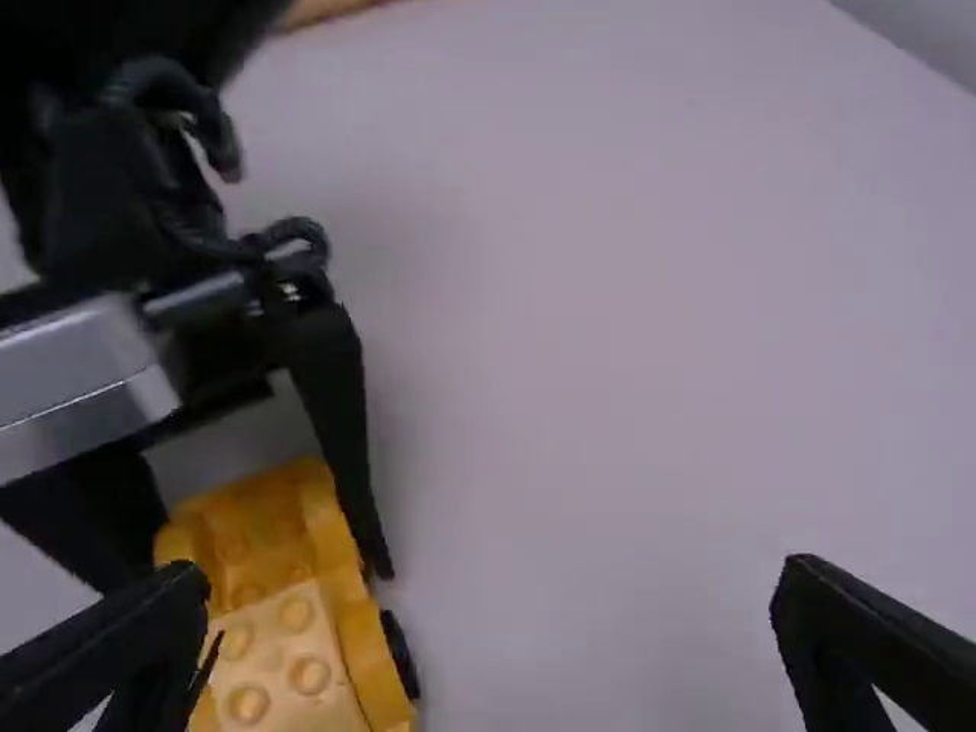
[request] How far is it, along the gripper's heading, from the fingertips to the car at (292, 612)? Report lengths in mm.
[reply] 48 mm
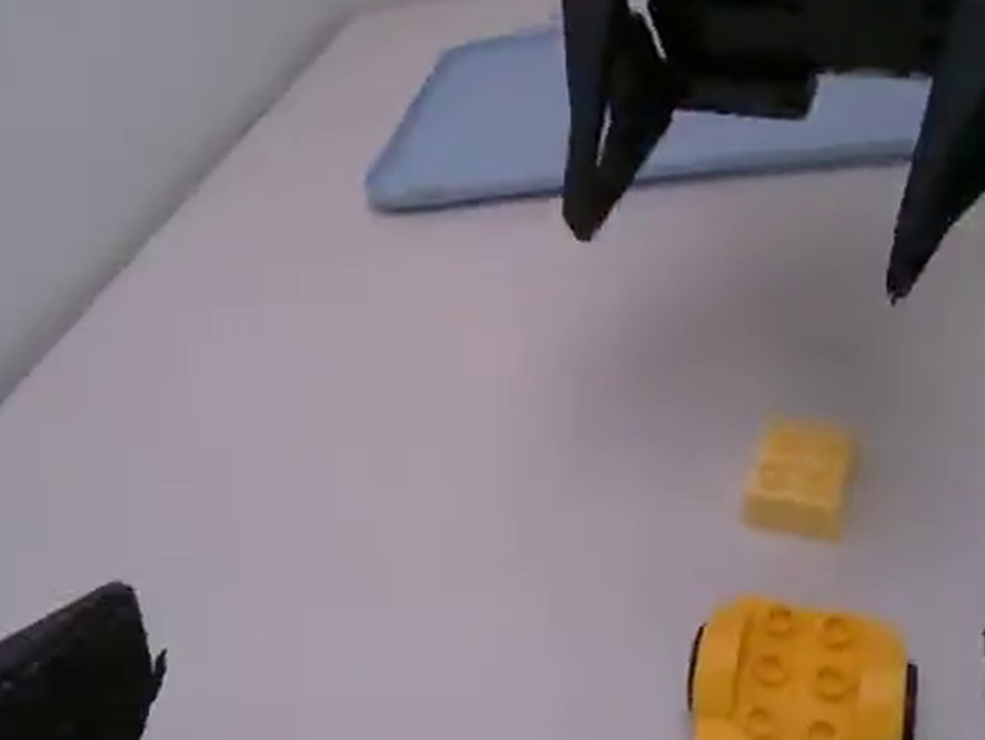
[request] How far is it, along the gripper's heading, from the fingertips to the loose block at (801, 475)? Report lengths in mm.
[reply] 182 mm
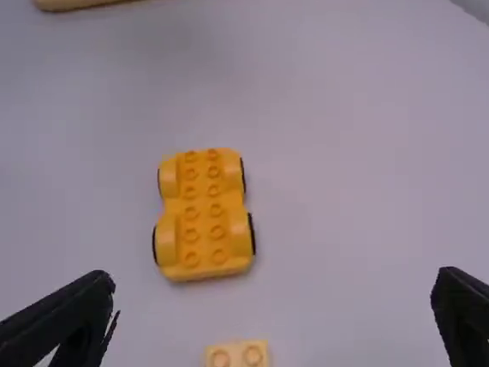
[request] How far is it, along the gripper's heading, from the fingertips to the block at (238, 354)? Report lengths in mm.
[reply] 40 mm
